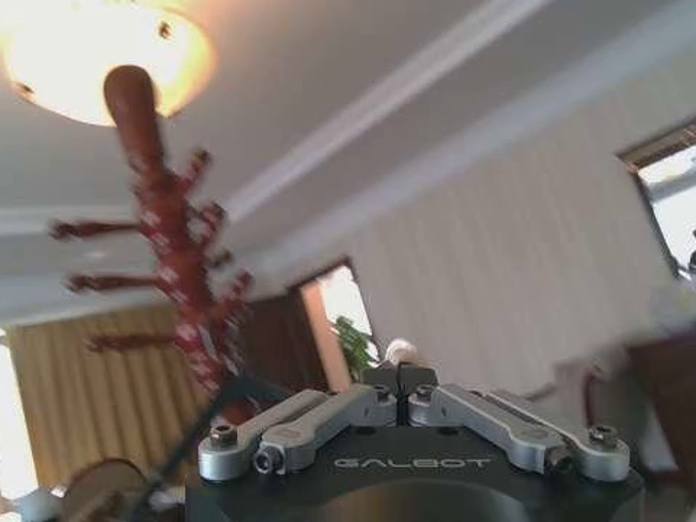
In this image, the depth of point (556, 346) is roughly 12.1 ft.
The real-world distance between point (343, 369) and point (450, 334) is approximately 5.7 ft.
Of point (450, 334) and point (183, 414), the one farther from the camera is point (183, 414).
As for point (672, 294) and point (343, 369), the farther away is point (343, 369).
